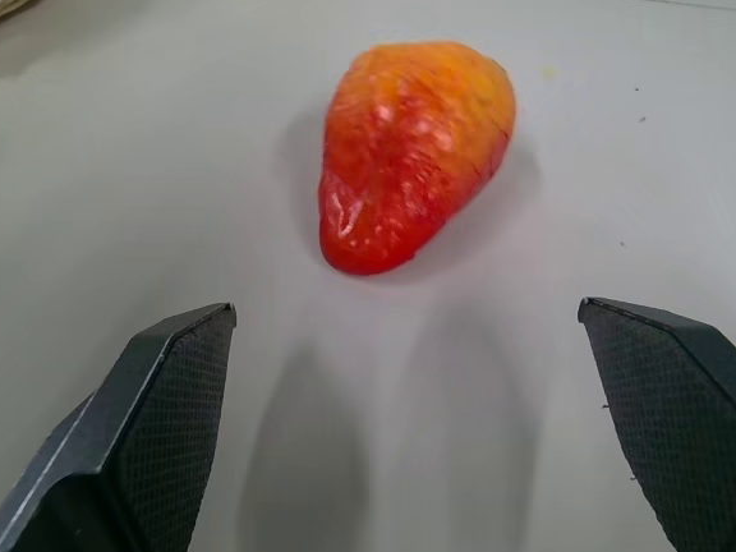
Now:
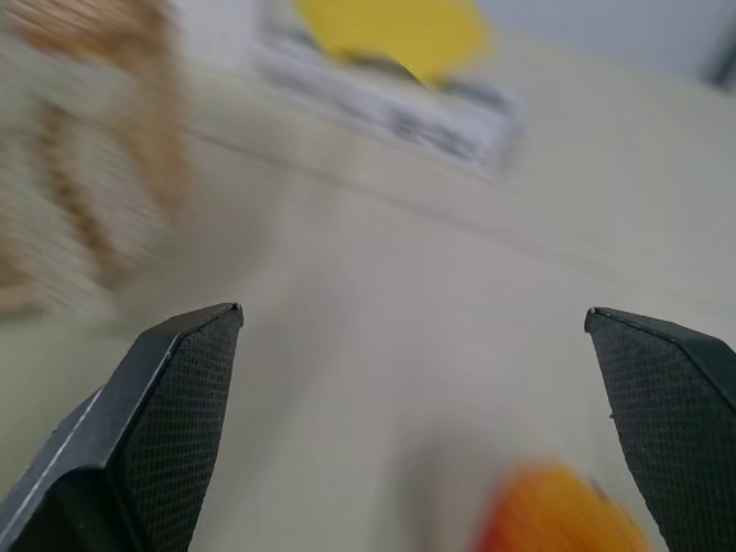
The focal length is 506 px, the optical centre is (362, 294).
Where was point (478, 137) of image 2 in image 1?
out of view
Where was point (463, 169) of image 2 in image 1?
out of view
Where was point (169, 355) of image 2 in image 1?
on the gripper
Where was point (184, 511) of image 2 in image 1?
on the gripper
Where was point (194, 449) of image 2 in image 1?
on the gripper
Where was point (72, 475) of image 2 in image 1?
on the gripper
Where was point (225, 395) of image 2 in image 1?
on the gripper
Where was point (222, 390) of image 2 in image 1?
on the gripper
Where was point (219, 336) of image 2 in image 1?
on the gripper
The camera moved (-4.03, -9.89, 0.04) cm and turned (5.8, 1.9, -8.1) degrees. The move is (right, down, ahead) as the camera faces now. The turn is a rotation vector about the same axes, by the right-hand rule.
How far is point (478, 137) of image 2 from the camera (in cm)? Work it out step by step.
Same point in image 1: out of view, so can't triangulate
Depth ~ 35.6 cm
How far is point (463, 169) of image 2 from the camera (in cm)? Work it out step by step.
Same point in image 1: out of view, so can't triangulate
Depth ~ 35.5 cm
